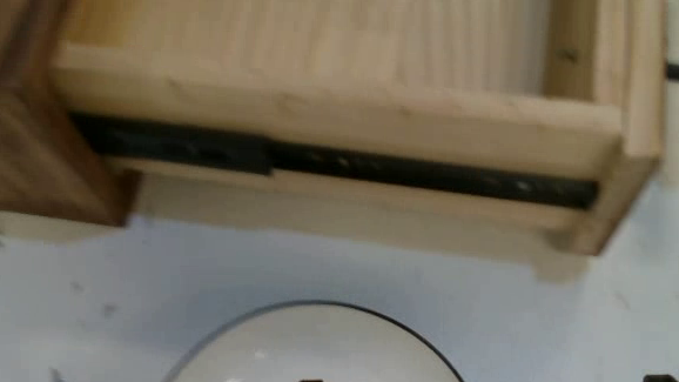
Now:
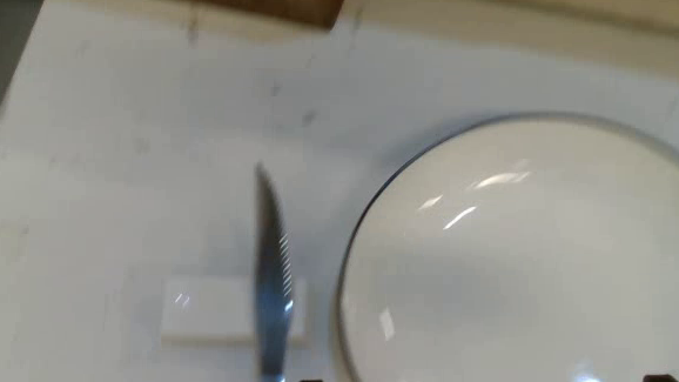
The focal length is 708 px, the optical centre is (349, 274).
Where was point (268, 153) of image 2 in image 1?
[71, 350]
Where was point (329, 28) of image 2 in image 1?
[124, 226]
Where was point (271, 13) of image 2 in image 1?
[68, 219]
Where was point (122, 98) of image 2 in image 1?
out of view
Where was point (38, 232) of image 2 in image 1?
out of view
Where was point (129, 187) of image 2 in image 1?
out of view
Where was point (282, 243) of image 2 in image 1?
out of view
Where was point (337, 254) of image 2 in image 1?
out of view
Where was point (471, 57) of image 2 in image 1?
[253, 242]
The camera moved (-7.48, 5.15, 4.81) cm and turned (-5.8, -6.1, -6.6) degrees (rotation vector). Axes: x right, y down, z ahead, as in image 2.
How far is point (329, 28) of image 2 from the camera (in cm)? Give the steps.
Match in image 1: (124, 226)
Lens distortion: small
Without the rotation = (124, 226) rotated by (5.8, 6.1, 6.6) degrees = (213, 135)
Shift in x = 213 - 329 = -116 px
Pixels from centre = 213 - 349 = -136 px
Depth = (focal length * move right - pixels from centre * move ahead) / shift = (708 * (-7.48) - (-136) * 4.81) / (-116) = (-5295.84 - (-654.16)) / (-116) = -4641.68 / (-116) = 40.0 cm
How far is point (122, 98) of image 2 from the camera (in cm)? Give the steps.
Match in image 1: out of view, so can't triangulate
Estimated depth ≈ 41.3 cm
